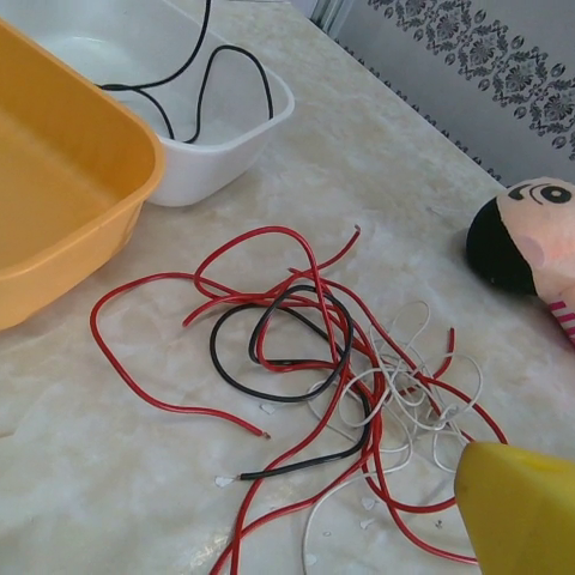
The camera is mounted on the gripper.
Which side would I find the pink doll at (549, 259) on relative to my fingers, left or right?
A: left B: right
=> B
How far does the hand need to go straight ahead to be even with the pink doll at (549, 259)?
A: 25.5 cm B: 51.9 cm C: 36.4 cm
=> A
